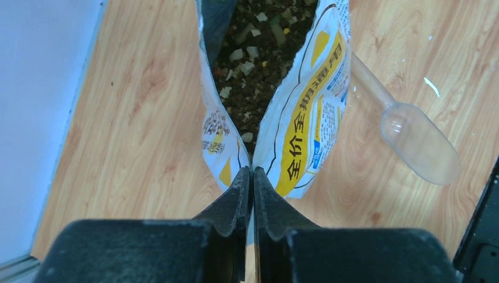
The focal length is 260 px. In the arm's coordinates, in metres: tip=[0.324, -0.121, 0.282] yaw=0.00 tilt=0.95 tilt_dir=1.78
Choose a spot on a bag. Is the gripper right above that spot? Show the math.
Bag: pixel (305, 109)
Spot straight below the gripper: (296, 160)
Error right in the picture ≈ 0.028 m
Error up in the picture ≈ 0.045 m
Picture right, in the arm's axes = (cos(yaw), sin(yaw)) = (cos(0.00), sin(0.00)) = (1.000, 0.000)
Picture up, in the arm's axes = (-sin(yaw), cos(yaw)) = (0.000, 1.000)
Move = error right * picture right + error up * picture up = 0.028 * (1.000, 0.000) + 0.045 * (0.000, 1.000) = (0.028, 0.045) m
New position = tip + move = (0.324, -0.121) + (0.028, 0.045) = (0.352, -0.076) m
Distance to move = sqrt(0.028^2 + 0.045^2) = 0.053 m
Lined up (within 0.02 m)? 0.053 >= 0.02, so no
